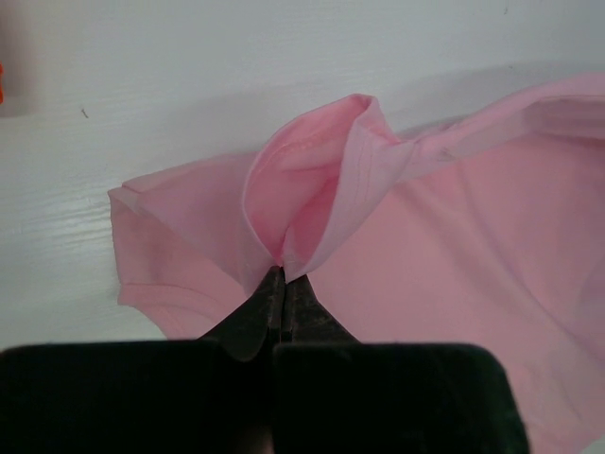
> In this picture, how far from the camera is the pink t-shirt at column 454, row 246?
327mm
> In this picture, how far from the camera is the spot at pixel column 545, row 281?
356mm
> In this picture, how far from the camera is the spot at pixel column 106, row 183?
250mm
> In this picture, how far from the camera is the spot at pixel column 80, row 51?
242mm
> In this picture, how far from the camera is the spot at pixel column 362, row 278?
311mm
